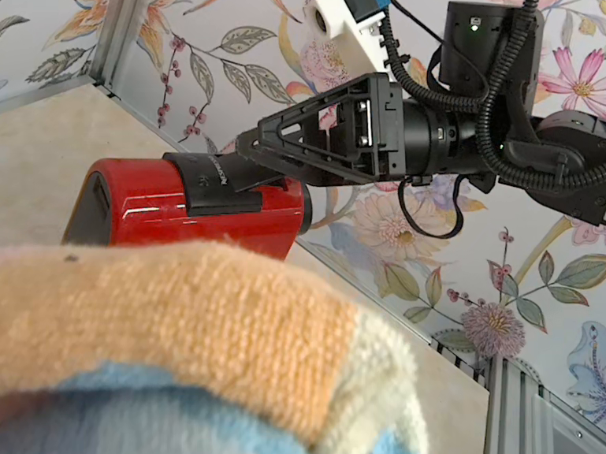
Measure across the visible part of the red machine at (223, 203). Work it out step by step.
Real size ≈ 19.8 cm
Endpoints: (79, 194), (310, 210)
Apparent size = √((310 - 79)² + (210 - 194)²) = 232 px
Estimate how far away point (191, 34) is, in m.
0.80
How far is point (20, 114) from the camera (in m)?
0.68
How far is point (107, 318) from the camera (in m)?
0.08
